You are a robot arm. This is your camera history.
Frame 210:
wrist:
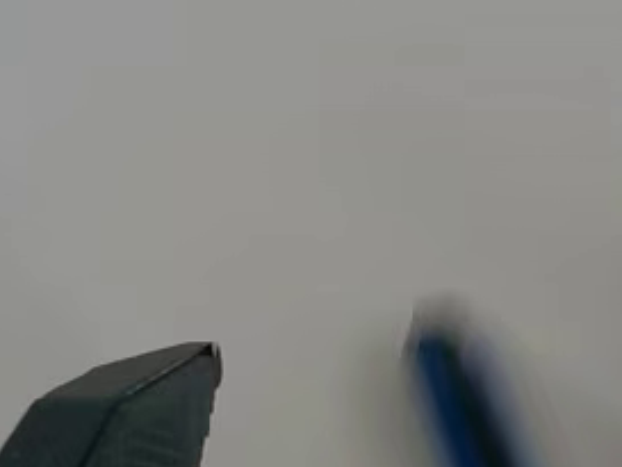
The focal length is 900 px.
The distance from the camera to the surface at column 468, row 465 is 7 in.
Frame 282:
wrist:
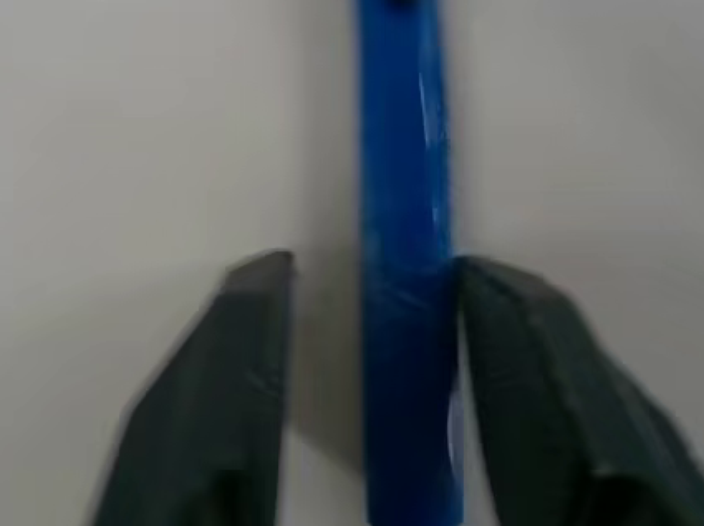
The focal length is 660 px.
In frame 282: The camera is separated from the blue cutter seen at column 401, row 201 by 4 in.
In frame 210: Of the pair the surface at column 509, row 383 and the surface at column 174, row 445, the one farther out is the surface at column 509, row 383.
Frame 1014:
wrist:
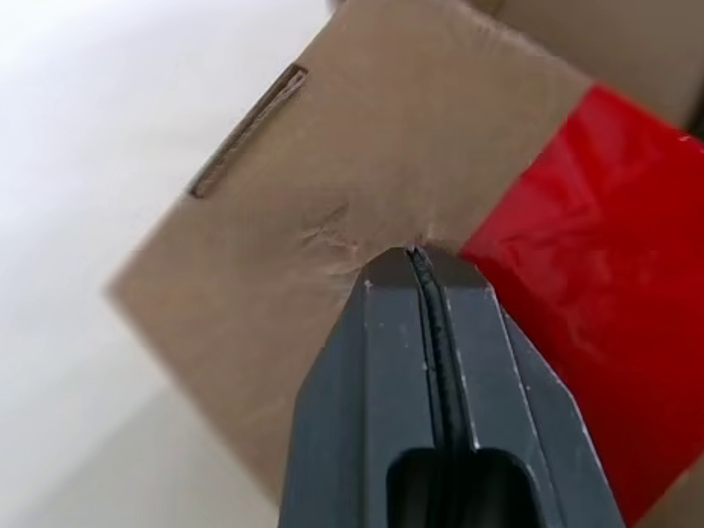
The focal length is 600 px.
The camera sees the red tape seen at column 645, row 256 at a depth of 4 in.
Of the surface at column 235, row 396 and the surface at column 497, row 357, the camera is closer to the surface at column 497, row 357.
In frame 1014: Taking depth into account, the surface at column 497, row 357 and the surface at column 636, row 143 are 2 in apart.
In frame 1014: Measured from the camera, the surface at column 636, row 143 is 4 in away.
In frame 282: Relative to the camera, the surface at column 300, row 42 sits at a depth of 4 in.
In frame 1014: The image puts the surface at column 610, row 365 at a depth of 4 in.
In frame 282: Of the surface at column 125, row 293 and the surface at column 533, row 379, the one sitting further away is the surface at column 125, row 293.
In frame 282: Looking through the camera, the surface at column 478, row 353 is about 4 in away.
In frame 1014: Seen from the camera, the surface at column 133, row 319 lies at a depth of 4 in.
